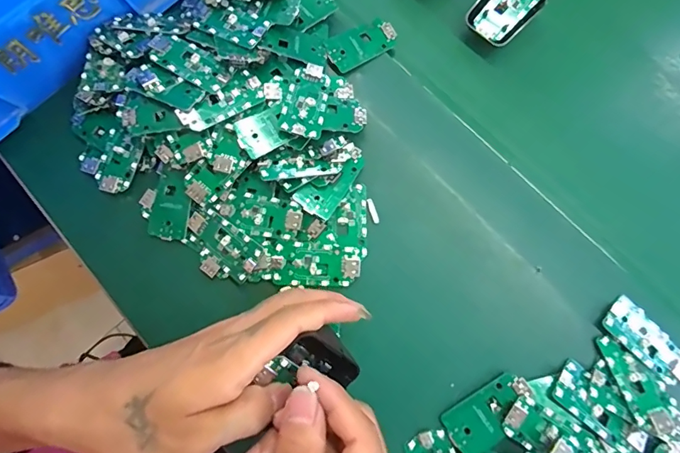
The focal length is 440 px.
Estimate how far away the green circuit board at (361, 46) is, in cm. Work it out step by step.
Edge pixels: (327, 59), (394, 29)
Actual size: about 6.3 cm
Size in pixels = sqrt((394 - 327)^2 + (59 - 29)^2) = 73 px
Distance = focal length * actual size / size in pixels = 440 * 6.3 / 73 = 38.0 cm
